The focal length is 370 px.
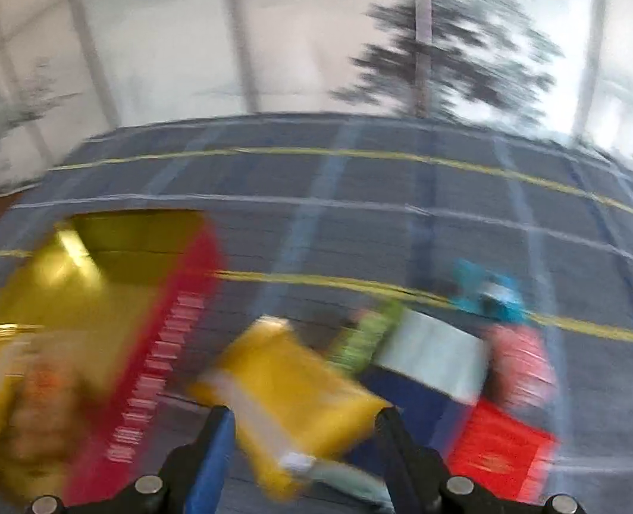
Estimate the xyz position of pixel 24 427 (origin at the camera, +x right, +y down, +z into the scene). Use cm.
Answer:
(-16.2, 8.6, 13.6)

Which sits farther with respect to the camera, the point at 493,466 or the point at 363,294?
the point at 363,294

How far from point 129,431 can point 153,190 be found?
309 mm

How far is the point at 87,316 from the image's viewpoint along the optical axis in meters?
0.260

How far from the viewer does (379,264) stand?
0.273 m

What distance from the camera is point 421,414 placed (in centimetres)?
16.7

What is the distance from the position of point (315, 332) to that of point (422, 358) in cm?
7.1

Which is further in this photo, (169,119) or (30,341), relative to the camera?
(169,119)

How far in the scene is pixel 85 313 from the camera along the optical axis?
0.261m

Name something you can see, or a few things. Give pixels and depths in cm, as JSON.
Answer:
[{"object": "red tin", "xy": [144, 382], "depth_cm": 18.0}]

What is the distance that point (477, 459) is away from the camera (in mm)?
147

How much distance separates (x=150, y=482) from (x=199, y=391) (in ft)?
0.450

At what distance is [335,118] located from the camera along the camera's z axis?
0.515 m

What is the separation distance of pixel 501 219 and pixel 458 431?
0.221 meters

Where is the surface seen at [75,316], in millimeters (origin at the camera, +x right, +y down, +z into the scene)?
(-205, 43, 260)

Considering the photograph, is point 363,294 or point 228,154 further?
point 228,154

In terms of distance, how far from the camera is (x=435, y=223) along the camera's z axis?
0.309 m

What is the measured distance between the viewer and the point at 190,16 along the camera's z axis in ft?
2.762
